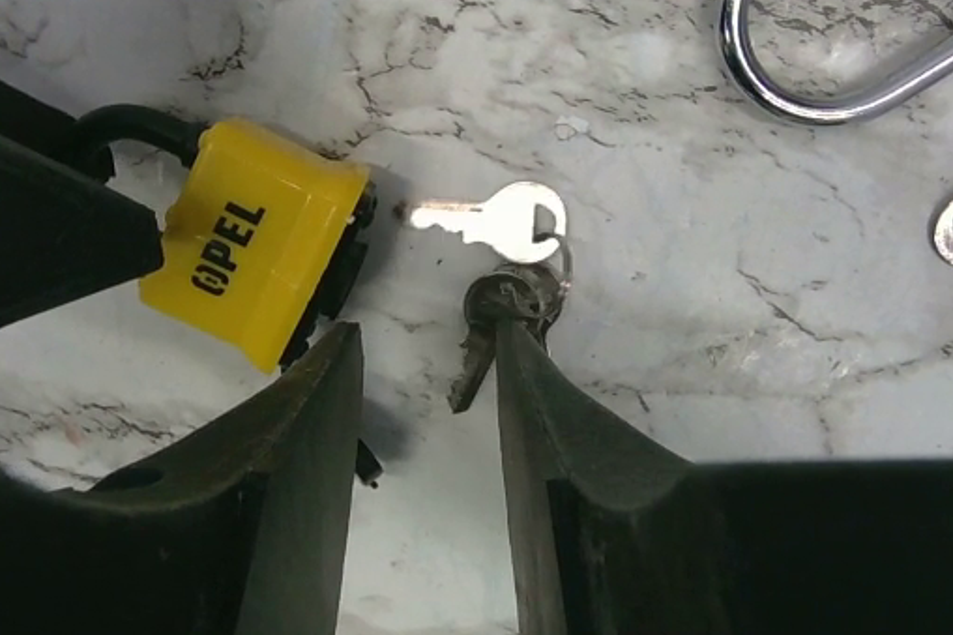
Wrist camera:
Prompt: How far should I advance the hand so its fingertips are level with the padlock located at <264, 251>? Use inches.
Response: 0.6 in

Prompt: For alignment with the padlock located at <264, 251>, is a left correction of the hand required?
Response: Yes

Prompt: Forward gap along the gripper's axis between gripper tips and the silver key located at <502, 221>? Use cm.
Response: 3.5 cm

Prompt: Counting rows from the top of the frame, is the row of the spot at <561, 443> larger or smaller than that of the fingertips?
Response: Larger

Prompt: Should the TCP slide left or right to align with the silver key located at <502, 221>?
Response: Right

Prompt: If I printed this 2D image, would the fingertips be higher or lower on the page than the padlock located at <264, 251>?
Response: Lower

